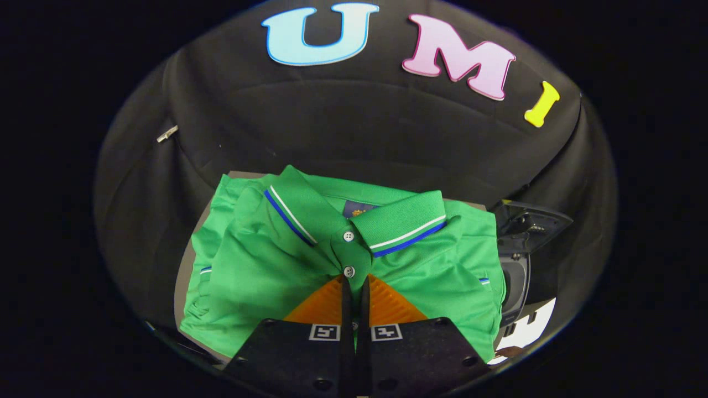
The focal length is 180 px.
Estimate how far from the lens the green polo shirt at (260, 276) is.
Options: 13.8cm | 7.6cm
13.8cm
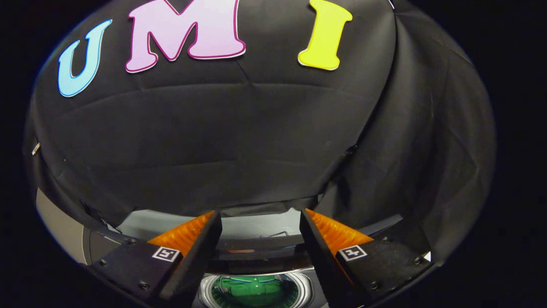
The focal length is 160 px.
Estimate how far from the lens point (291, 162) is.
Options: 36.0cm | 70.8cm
70.8cm
